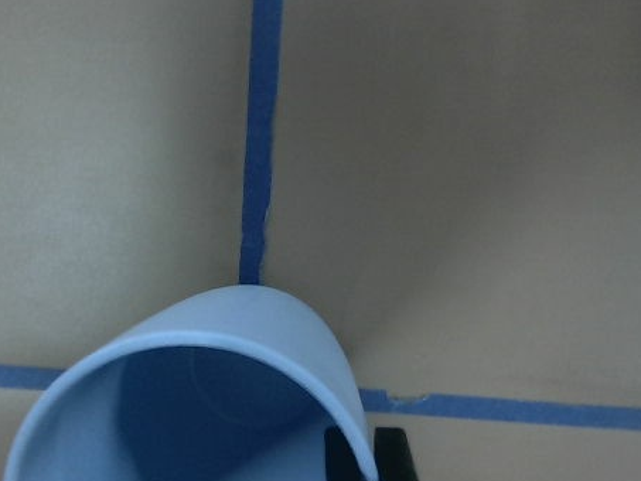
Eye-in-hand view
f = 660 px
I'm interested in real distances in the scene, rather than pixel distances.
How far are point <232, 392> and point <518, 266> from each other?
4.5 in
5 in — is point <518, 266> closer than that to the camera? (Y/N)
N
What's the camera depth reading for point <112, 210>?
9.1 in
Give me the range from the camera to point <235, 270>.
9.3 in
